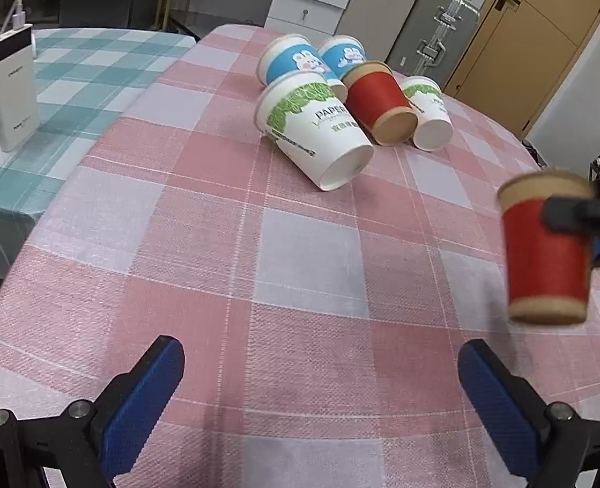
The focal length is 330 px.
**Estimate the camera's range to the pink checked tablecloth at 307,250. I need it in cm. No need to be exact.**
22 cm.

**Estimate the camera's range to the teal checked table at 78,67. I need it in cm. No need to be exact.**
44 cm.

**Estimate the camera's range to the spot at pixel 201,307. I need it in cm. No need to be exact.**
17 cm.

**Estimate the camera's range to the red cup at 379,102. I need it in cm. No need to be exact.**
32 cm.

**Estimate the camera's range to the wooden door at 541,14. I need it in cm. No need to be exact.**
149 cm.

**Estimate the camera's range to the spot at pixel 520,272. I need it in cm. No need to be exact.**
16 cm.

